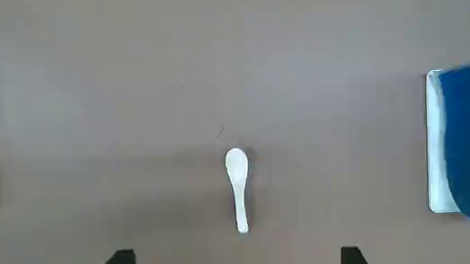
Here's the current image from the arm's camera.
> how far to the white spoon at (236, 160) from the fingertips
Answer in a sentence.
Distance is 41.8 centimeters.
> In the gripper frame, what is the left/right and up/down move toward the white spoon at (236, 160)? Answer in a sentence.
Move the gripper 3.3 centimeters left and 4.6 centimeters down.
